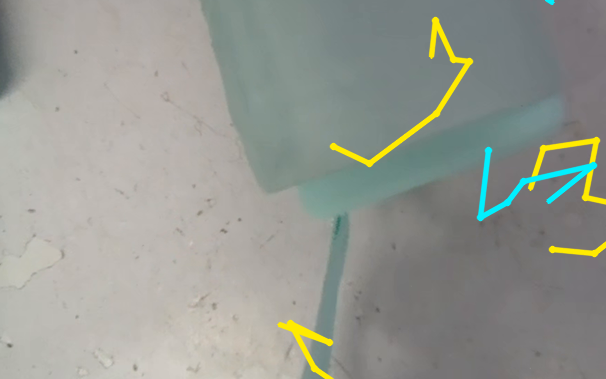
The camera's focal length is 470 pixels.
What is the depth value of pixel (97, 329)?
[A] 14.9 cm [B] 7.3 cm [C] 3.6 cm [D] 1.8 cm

[A]

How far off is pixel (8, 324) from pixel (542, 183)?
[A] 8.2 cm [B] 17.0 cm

[B]

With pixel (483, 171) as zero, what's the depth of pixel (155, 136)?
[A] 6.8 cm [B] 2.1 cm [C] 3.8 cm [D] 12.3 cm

[B]

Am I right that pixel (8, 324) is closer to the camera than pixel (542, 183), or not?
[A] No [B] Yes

[A]

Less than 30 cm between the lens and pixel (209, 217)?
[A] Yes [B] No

[A]

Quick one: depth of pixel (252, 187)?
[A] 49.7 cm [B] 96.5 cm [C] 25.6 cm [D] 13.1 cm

[D]

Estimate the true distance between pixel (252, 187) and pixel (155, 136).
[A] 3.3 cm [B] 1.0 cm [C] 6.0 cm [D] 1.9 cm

[A]

